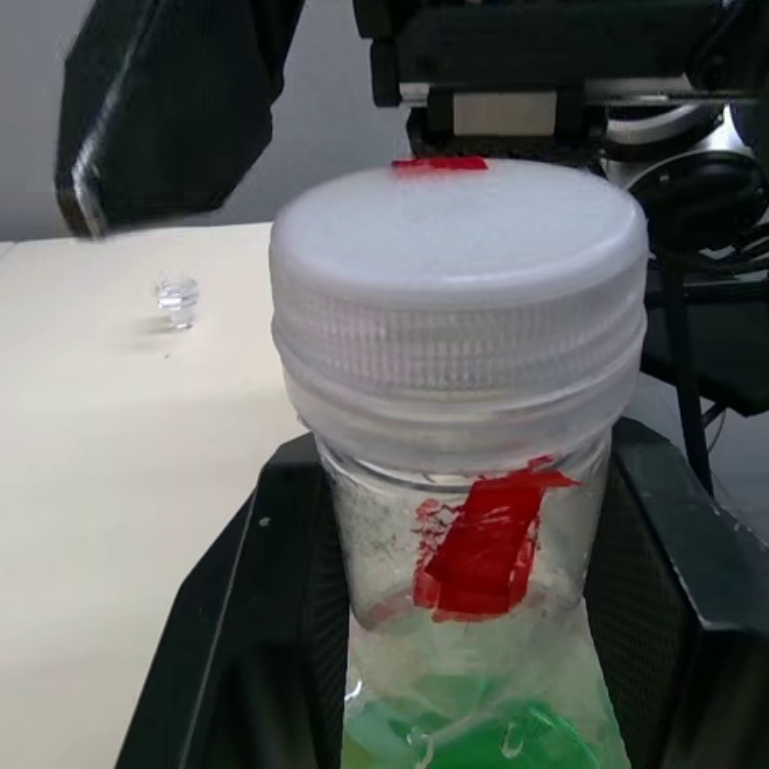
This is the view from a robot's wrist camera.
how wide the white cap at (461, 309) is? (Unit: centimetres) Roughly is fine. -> 3cm
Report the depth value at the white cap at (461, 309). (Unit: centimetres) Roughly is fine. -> 5cm
